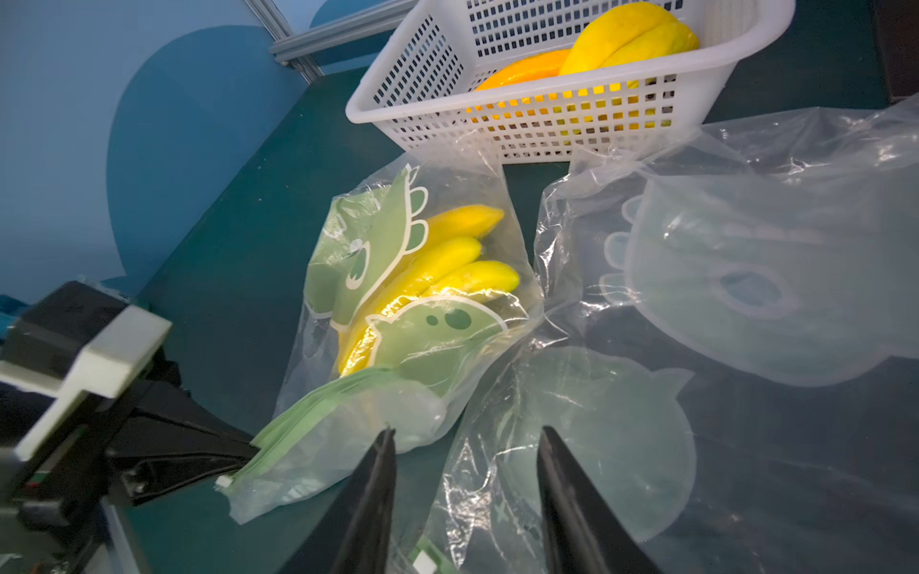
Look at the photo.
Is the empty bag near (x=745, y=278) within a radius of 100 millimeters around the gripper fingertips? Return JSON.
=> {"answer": false}
